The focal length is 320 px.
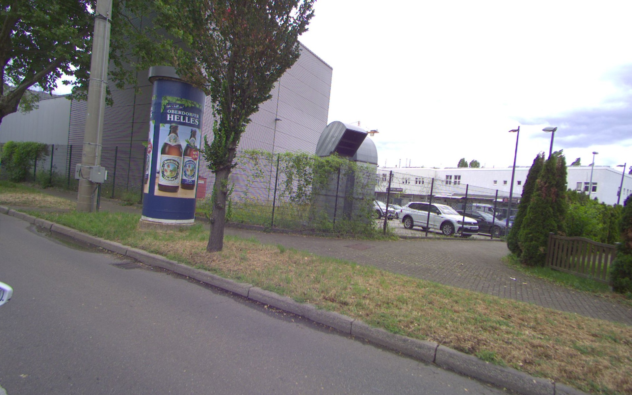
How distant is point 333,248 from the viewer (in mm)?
9670

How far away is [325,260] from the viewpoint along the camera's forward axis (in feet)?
23.0

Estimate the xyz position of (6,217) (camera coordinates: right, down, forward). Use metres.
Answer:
(-9.50, 0.33, 9.93)

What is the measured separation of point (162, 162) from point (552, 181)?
36.1 ft

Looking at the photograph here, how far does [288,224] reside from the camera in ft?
39.8

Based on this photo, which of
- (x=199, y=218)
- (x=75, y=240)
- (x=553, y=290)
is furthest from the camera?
(x=199, y=218)

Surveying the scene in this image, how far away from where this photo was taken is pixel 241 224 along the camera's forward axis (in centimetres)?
1164

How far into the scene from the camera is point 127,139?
68.3ft

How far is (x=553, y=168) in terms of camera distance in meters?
9.57

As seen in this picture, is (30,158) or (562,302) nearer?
(562,302)

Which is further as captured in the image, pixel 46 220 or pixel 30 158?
pixel 30 158

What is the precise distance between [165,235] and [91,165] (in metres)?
4.65

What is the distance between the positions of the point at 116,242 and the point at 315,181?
637cm

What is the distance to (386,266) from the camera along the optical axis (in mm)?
8012

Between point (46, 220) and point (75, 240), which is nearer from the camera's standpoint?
point (75, 240)

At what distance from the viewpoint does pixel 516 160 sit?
1771 centimetres

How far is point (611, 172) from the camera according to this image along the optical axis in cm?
5174

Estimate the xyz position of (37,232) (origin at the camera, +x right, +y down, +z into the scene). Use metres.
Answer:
(-7.15, 0.64, 8.29)

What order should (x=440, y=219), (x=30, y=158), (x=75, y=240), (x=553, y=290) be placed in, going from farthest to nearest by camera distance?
(x=30, y=158)
(x=440, y=219)
(x=75, y=240)
(x=553, y=290)

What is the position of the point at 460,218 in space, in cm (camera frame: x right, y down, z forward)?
(740, 59, 1686)

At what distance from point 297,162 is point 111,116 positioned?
17.5 m

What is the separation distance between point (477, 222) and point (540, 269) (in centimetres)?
818

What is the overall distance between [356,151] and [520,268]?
6.80 metres
